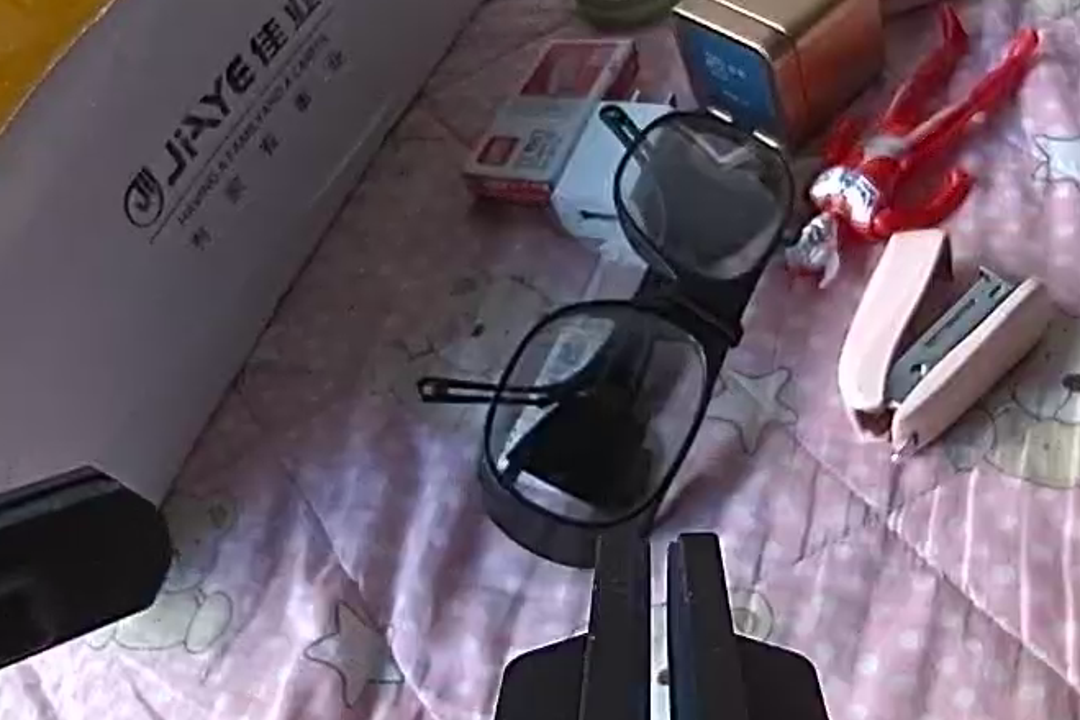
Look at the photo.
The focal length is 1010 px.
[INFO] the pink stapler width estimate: 4.2 cm
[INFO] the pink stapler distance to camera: 25.7 cm
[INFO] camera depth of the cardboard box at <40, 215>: 24.3 cm
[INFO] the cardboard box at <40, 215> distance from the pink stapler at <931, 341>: 24.5 cm
